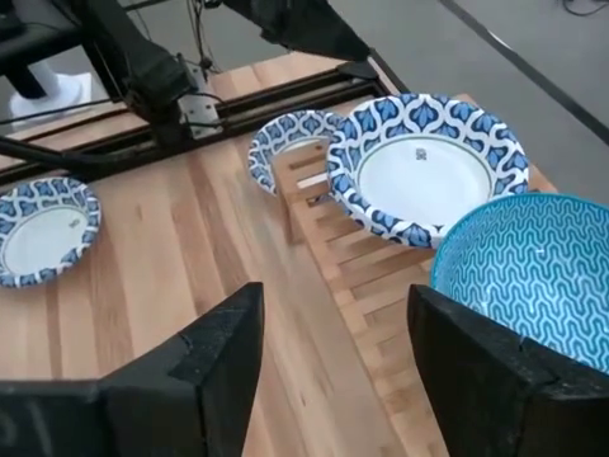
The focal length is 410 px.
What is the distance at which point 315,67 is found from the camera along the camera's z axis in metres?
0.785

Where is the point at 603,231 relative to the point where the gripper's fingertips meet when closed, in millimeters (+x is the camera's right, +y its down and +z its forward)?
(159, -17, 123)

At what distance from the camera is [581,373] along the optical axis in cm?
6.1

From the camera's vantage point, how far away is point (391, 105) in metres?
0.434

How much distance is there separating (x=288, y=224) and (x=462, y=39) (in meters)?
2.170

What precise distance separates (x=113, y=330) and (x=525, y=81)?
221.1 centimetres

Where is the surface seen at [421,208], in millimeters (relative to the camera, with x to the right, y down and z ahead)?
(111, -19, 392)

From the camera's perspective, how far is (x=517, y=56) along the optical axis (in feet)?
7.077

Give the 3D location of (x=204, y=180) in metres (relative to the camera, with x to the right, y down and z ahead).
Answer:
(-0.159, -0.076, 0.655)

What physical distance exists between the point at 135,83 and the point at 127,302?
0.305 metres

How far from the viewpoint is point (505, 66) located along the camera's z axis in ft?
6.950

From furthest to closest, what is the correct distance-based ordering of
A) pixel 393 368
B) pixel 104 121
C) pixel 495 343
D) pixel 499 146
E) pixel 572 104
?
pixel 572 104 → pixel 104 121 → pixel 499 146 → pixel 393 368 → pixel 495 343

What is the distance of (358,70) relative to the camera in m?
0.760

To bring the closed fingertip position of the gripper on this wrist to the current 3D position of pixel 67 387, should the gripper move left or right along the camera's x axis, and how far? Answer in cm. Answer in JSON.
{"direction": "left", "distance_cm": 3.0}

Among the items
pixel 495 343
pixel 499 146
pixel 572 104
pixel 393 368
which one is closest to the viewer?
pixel 495 343

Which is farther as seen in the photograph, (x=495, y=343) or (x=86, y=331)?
(x=86, y=331)

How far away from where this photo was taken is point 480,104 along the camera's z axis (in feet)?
6.464

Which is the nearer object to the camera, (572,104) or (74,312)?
(74,312)

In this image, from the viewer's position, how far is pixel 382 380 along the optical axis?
330mm

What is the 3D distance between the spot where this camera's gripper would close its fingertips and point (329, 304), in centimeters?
44.4

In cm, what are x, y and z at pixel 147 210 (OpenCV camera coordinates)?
(-24.1, -2.8, 62.8)

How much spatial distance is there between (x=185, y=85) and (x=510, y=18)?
241.7 centimetres

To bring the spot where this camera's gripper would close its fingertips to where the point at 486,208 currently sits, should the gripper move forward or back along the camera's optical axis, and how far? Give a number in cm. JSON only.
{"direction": "forward", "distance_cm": 14.8}

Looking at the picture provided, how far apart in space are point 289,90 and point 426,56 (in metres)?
1.730

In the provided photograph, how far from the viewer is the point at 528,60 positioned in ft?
7.035

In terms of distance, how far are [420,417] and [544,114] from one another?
2.023 meters

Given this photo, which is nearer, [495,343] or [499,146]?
[495,343]
